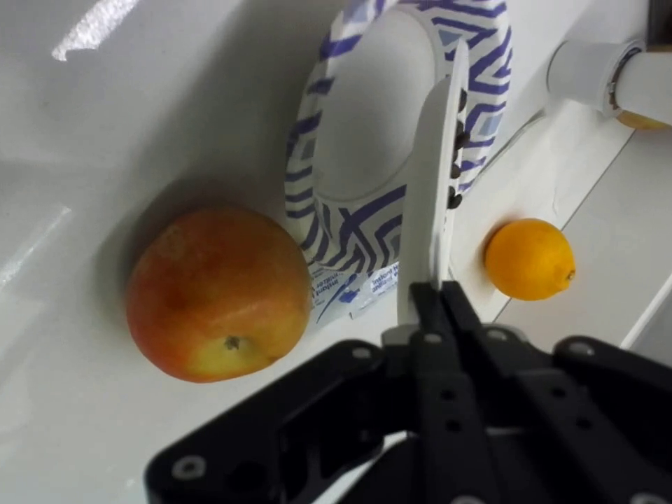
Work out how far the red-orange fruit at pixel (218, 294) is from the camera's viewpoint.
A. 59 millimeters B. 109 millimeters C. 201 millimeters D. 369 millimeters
C. 201 millimeters
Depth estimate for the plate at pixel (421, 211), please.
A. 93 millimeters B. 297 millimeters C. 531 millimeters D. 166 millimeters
D. 166 millimeters
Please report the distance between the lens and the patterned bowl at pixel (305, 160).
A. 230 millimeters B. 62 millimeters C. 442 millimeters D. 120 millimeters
A. 230 millimeters
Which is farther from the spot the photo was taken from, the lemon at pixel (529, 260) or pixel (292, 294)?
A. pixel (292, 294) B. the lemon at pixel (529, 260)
B. the lemon at pixel (529, 260)
